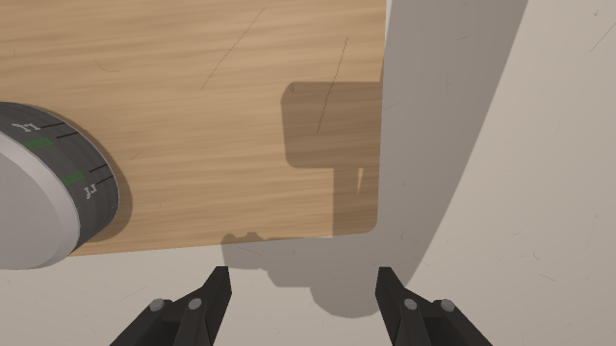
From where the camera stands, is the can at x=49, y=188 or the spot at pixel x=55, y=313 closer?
can at x=49, y=188
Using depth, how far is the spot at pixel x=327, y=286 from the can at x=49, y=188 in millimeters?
171
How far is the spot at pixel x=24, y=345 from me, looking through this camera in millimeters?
198
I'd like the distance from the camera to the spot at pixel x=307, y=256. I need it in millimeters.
161
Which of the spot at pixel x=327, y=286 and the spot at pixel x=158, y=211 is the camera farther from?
spot at pixel x=327, y=286
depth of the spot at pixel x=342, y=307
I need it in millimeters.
183
